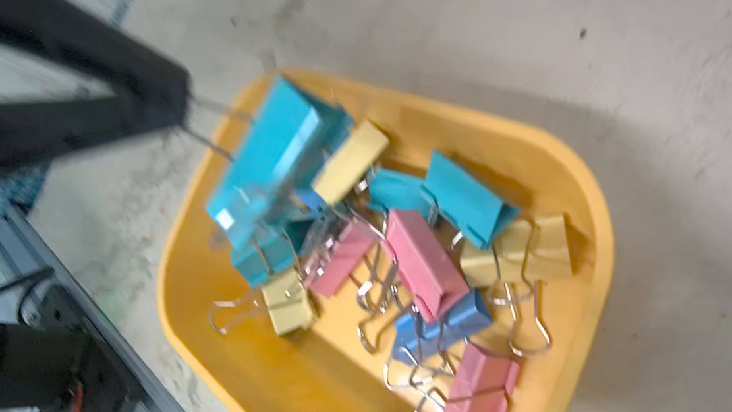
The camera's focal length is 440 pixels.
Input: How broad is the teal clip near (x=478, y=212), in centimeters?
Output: Looks like 2.4 cm.
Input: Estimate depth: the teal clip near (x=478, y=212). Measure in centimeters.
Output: Roughly 21.6 cm from the viewpoint.
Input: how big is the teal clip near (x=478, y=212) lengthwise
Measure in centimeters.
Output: About 4.9 cm, I think.
